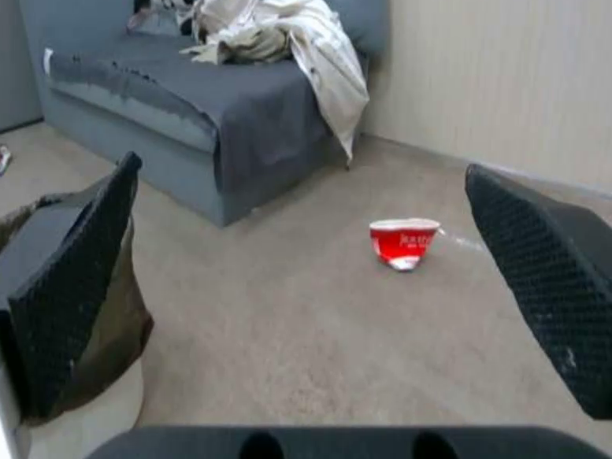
(1) length the red cup at [400, 240] please
Solution: ~12.6 cm.
(2) Report the depth value at the red cup at [400, 240].
Solution: ~87.7 cm.
